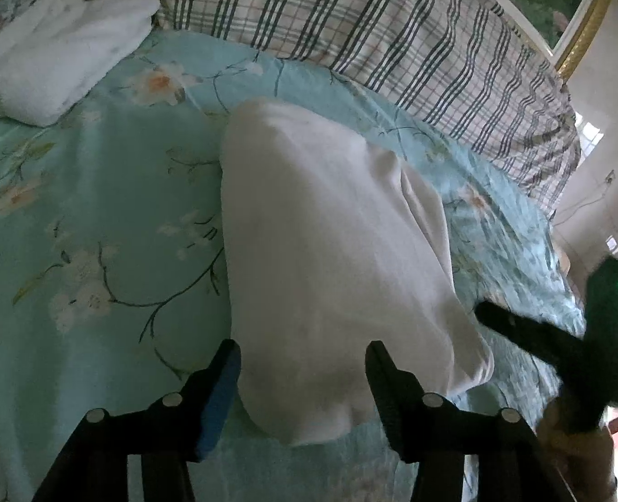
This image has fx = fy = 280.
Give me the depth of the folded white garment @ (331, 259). 15.8 centimeters
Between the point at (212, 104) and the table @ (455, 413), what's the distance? I can't spot any table.
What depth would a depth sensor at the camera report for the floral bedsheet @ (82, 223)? 15.6 centimeters
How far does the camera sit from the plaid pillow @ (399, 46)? 40.7 centimeters
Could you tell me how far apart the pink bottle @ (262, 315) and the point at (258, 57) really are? I'd need a view that shows the pink bottle, and this one doesn't.
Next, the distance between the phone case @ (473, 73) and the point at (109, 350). This photo doesn't show any phone case.
